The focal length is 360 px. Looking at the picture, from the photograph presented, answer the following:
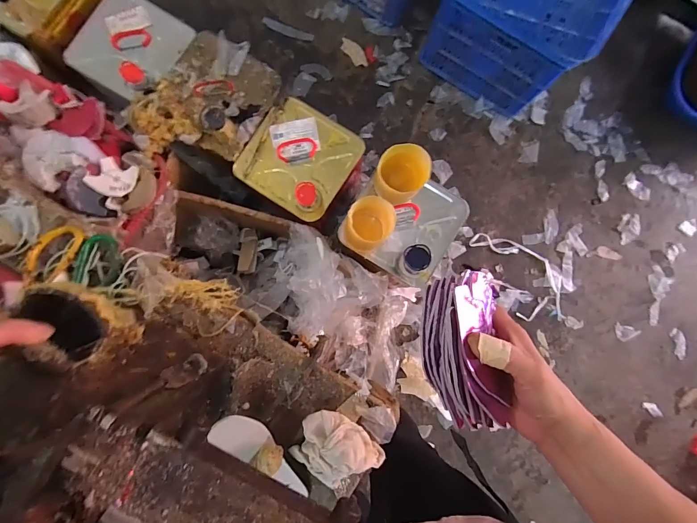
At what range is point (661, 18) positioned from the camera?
119.7 centimetres

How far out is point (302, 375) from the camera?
0.46 metres

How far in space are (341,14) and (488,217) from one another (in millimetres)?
857

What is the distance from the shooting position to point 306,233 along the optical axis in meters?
0.83

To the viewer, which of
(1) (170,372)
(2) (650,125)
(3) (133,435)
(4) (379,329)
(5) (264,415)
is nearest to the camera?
(3) (133,435)

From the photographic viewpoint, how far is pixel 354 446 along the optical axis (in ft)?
1.40

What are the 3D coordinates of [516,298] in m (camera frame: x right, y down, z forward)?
(0.550, 0.122, 1.164)

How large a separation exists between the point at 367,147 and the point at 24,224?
0.96m

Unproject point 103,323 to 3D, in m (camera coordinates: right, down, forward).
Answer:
(-0.181, 0.046, 0.263)

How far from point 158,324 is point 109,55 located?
0.81 meters

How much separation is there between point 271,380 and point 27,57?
1.06 metres

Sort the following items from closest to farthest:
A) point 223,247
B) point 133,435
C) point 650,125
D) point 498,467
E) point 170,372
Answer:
point 133,435 → point 170,372 → point 223,247 → point 498,467 → point 650,125

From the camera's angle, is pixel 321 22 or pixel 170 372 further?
pixel 321 22

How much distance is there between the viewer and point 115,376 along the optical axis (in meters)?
0.28

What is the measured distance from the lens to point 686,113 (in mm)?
1156

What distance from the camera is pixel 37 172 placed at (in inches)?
28.81

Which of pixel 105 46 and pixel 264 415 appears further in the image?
pixel 105 46

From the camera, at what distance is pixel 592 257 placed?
118.3 cm

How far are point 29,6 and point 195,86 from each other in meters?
0.42

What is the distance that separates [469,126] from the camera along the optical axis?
1201 millimetres

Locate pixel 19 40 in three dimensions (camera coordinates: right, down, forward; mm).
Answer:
(-797, -536, 863)

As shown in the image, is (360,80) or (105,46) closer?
(105,46)

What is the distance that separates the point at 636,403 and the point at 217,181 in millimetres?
1571
